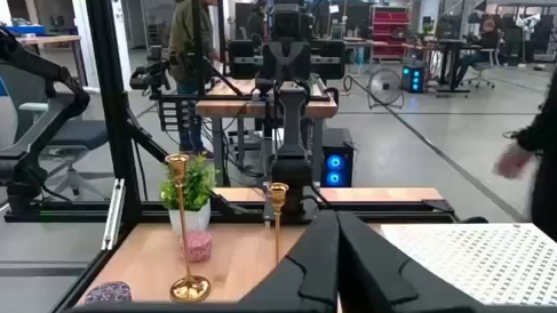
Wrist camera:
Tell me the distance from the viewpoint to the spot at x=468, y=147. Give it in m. 3.73 meters.
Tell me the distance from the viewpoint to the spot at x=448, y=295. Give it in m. 0.06 meters.
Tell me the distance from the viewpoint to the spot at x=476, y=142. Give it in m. 3.88 meters.
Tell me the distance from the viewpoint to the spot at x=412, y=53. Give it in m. 5.39 meters.
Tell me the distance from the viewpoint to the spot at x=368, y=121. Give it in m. 4.73 meters.
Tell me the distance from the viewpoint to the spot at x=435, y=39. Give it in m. 5.24 meters.
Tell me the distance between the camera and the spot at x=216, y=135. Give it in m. 2.17 meters.
